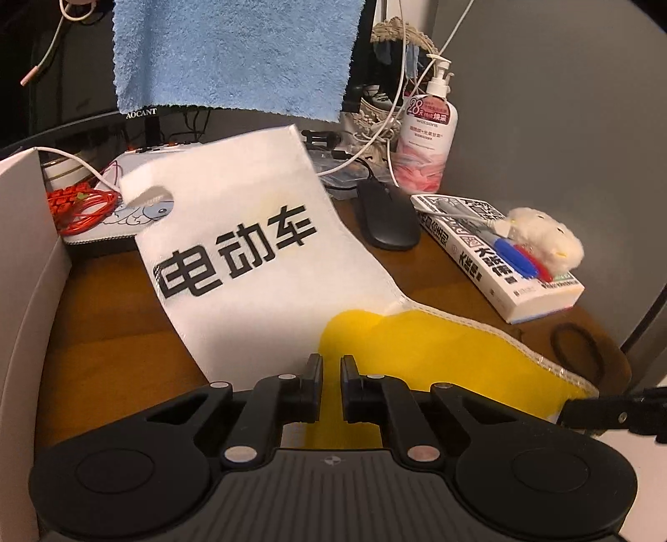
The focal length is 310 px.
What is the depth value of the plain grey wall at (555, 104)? 24.1 cm from the camera.
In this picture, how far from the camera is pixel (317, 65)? Roughly 32.7 cm.
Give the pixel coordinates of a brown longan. I can't spot any brown longan.
